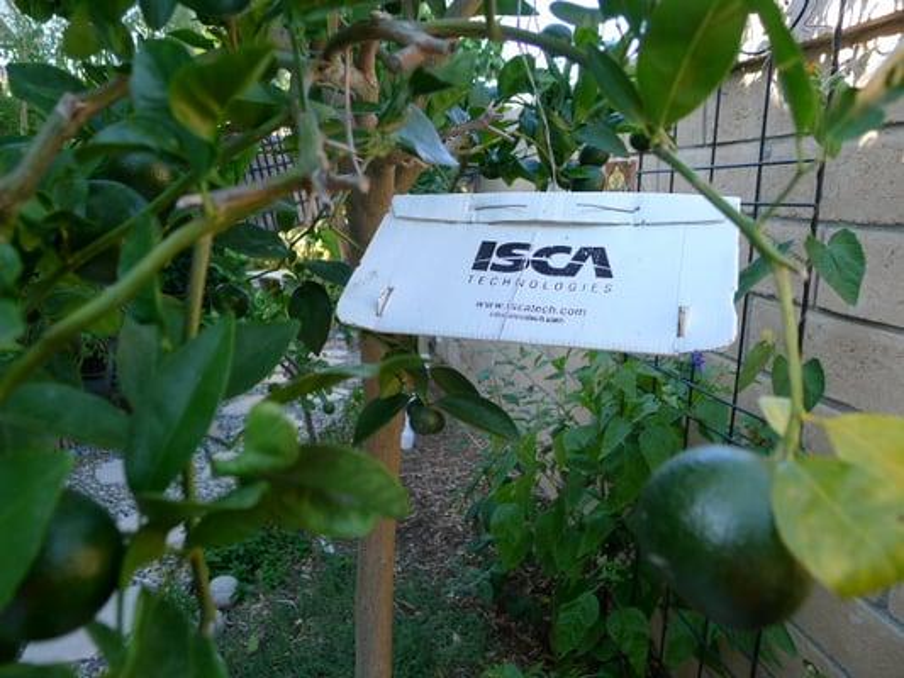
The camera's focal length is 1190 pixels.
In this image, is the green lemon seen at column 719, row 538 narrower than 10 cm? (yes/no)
yes
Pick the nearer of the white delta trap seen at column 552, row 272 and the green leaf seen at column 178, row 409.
the green leaf
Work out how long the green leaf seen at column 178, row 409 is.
approx. 7.3 cm
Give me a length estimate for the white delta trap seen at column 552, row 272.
approx. 23.9 cm
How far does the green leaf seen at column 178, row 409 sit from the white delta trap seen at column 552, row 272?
approx. 35.8 cm
